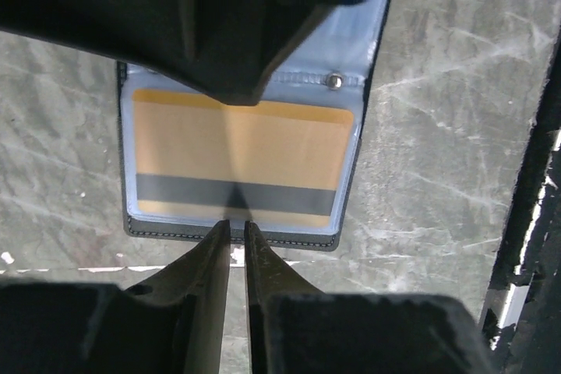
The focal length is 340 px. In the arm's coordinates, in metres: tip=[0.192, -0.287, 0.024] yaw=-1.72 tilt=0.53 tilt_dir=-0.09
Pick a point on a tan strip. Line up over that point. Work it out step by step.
Tan strip: at (192, 210)
Spot straight below the gripper: (239, 213)
Gap right in the picture ~ -0.020 m
Gap up in the picture ~ 0.006 m
Picture right, in the arm's axes = (cos(yaw), sin(yaw)) = (cos(-1.72), sin(-1.72)) = (-0.149, -0.989)
Picture up, in the arm's axes = (-sin(yaw), cos(yaw)) = (0.989, -0.149)
Move = gap right * picture right + gap up * picture up = -0.020 * (-0.149, -0.989) + 0.006 * (0.989, -0.149) = (0.009, 0.019) m
Target = tip + move = (0.192, -0.287) + (0.009, 0.019) = (0.201, -0.268) m
Length of the move = sqrt(0.009**2 + 0.019**2) = 0.021 m
Lined up before the move (within 0.02 m)? 0.021 >= 0.02, so no
